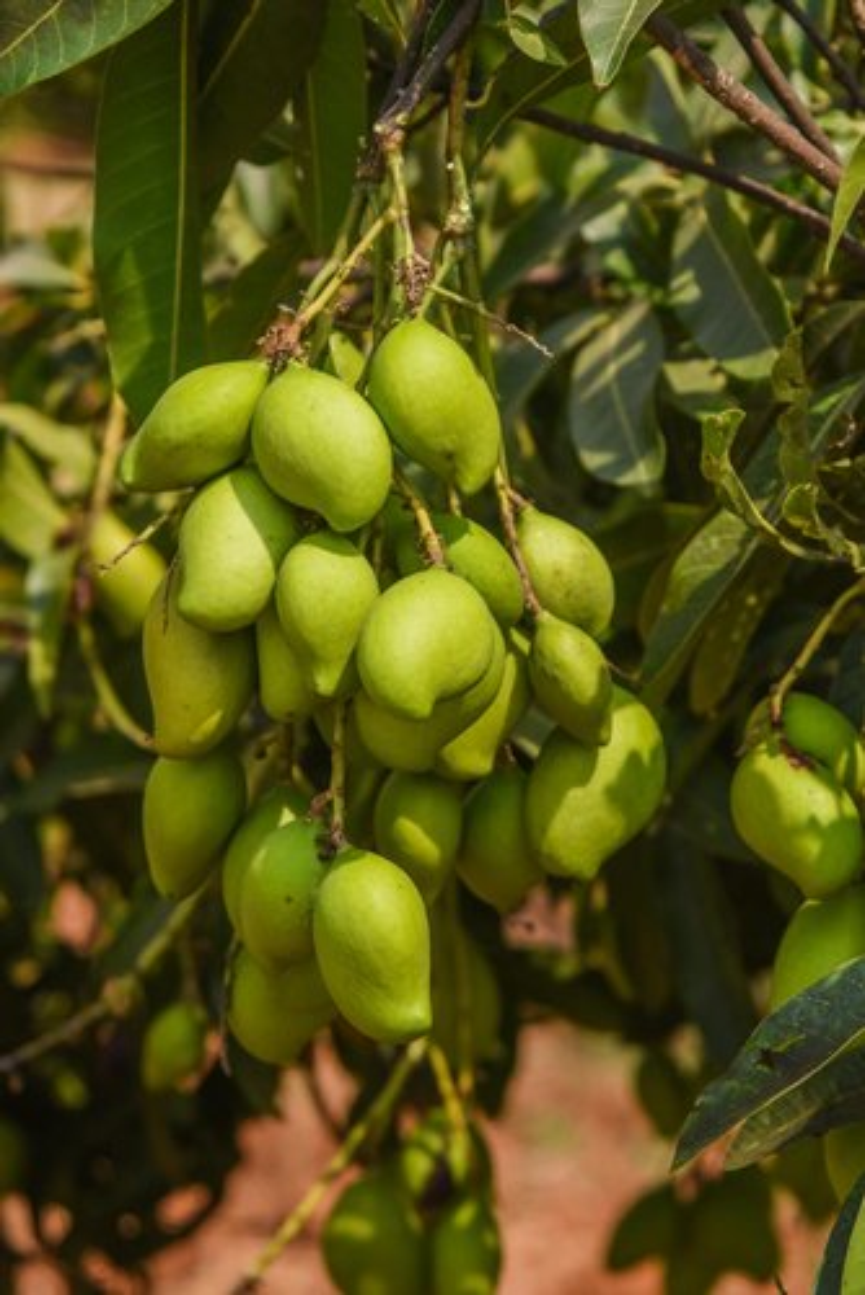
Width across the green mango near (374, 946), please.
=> 0.05 metres
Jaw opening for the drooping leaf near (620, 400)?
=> 0.05 metres
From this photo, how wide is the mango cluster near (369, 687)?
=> 0.22 metres
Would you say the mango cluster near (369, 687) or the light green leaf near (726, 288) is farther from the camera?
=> The light green leaf
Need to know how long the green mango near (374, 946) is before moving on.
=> 0.09 metres
